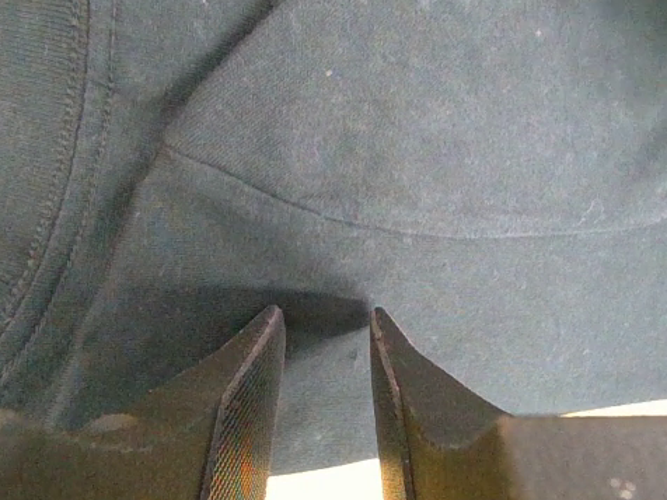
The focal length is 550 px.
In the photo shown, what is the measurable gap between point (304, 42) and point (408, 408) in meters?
0.089

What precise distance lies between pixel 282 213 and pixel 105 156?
0.042 metres

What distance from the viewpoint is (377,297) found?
0.516 feet

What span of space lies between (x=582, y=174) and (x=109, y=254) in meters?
0.146

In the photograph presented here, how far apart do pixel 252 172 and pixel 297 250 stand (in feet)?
0.076

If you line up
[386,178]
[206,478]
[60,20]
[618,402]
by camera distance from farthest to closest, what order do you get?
[618,402]
[386,178]
[60,20]
[206,478]

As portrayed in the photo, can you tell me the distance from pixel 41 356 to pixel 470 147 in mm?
123

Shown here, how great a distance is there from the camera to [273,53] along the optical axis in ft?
0.416

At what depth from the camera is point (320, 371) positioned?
0.157 m

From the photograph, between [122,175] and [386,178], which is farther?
[386,178]

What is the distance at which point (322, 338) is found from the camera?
154 mm

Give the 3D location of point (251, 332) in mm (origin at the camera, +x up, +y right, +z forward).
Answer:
(-19, -18, 124)

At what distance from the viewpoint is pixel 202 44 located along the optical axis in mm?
121

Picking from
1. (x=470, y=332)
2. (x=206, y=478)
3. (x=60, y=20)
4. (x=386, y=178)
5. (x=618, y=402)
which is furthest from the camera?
(x=618, y=402)

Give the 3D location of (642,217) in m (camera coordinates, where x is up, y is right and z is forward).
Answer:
(0.012, 0.116, 0.202)

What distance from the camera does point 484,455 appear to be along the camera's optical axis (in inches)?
1.57

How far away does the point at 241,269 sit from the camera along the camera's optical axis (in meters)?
0.138

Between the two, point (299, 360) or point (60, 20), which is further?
point (299, 360)

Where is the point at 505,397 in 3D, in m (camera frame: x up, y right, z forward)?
(-0.054, 0.063, 0.199)

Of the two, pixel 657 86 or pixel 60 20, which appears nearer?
pixel 60 20

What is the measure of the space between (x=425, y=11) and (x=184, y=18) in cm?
6.4

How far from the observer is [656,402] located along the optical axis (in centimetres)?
24.7

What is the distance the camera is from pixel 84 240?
11.9 cm
